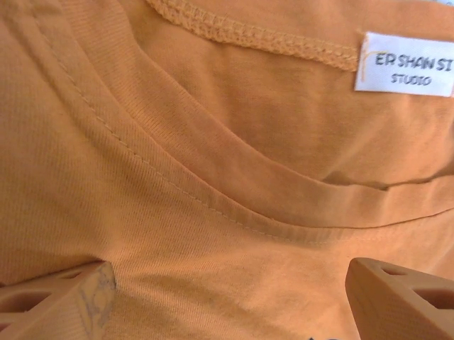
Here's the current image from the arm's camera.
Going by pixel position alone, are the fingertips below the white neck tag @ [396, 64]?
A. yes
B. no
A.
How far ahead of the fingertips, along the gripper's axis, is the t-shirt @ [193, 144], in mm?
22 mm
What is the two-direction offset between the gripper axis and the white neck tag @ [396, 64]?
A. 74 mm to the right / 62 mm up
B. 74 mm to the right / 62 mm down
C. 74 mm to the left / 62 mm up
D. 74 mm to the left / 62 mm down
A.
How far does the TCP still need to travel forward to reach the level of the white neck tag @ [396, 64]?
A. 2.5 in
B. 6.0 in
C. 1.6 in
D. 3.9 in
A.
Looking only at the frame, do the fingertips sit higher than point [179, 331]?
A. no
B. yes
B.
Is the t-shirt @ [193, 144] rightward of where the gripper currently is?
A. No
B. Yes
A.
